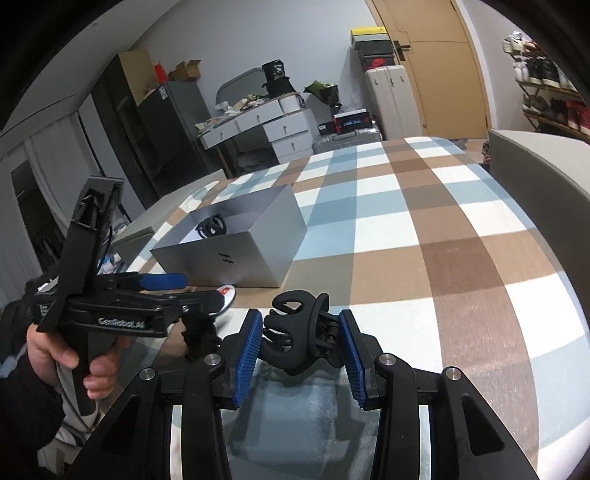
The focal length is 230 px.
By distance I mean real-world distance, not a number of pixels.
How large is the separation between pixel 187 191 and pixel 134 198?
2.600 metres

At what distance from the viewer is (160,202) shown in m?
0.798

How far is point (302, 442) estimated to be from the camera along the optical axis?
0.322 ft

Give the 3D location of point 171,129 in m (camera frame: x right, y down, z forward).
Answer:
(-1.218, -1.197, 1.644)

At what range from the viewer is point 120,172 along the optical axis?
213.3 centimetres

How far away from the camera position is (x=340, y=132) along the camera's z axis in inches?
51.51

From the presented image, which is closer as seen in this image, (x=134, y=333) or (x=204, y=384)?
(x=204, y=384)

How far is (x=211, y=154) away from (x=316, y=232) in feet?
6.923

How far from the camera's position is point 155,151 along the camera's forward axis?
1.851 metres

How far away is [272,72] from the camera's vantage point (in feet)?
4.254

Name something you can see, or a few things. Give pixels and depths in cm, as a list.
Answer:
- box [239, 254]: 19.7 cm

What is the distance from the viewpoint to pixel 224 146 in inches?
78.07

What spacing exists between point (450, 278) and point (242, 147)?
2.382 m

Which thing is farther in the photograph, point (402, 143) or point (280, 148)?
point (280, 148)

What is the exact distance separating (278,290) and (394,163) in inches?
12.58

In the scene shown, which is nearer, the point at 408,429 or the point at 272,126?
the point at 408,429

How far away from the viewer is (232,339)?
9.1 centimetres

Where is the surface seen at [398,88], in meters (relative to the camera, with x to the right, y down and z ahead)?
(0.664, -1.146, 1.128)
